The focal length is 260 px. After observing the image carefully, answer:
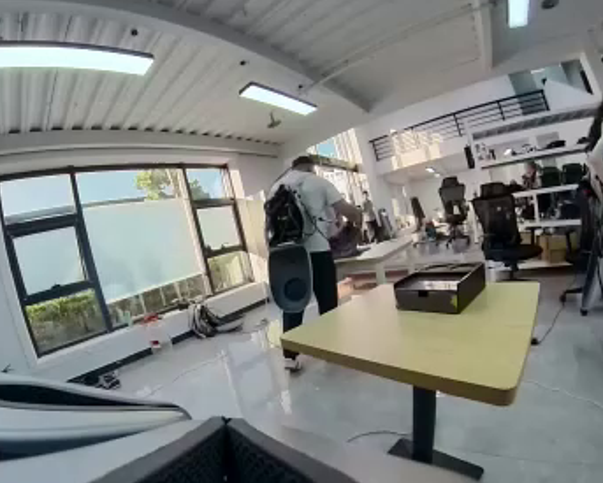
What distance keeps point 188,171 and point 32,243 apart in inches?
428.82

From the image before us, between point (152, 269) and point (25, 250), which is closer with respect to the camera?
point (25, 250)

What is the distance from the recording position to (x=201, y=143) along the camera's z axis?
1686.3cm

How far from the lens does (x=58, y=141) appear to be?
9.69 meters

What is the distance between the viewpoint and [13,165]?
832.2cm

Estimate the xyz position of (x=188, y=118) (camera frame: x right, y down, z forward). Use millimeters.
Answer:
(-6227, -7561, 14724)

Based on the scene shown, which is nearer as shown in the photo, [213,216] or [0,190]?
[0,190]

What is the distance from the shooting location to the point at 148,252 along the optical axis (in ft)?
46.74

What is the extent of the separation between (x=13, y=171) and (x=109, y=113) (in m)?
5.87

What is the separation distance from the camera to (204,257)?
16.98m

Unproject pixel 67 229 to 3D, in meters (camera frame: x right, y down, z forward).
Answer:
(-12.004, -1.213, 10.792)

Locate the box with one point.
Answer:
(442, 285)

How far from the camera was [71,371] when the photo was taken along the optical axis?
8458mm

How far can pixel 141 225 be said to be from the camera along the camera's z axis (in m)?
14.21

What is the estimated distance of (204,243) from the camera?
56.525 ft

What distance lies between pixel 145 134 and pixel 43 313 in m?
11.57

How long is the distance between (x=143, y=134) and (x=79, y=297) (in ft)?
33.01
